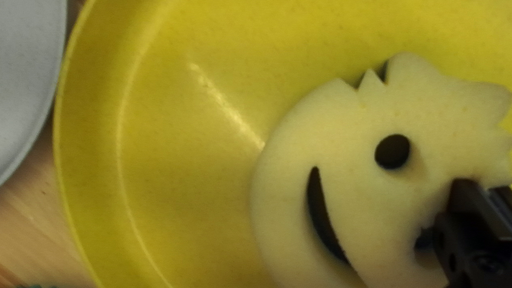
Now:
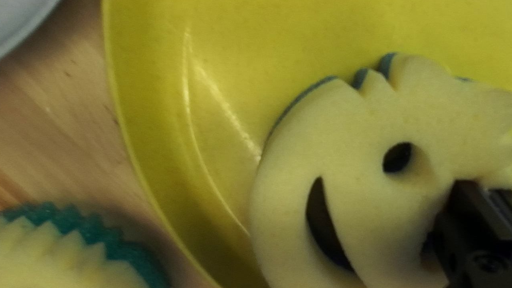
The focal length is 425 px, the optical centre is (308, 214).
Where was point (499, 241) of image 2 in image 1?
on the gripper
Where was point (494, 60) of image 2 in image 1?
hidden
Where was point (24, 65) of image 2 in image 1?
[11, 187]
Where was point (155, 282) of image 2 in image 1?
out of view
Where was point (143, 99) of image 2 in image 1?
[94, 216]
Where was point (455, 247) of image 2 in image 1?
on the gripper
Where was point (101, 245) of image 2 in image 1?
out of view
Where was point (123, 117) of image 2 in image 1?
[76, 233]
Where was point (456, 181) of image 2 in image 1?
moved
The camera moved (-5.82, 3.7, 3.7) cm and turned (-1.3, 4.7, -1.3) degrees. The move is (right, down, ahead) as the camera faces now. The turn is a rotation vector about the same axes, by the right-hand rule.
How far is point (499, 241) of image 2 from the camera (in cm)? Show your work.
In image 1: it moves with the camera, so can't triangulate
Depth: about 11.7 cm
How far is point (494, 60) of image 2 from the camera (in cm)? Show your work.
In image 1: hidden, so can't triangulate
Depth: about 16.4 cm
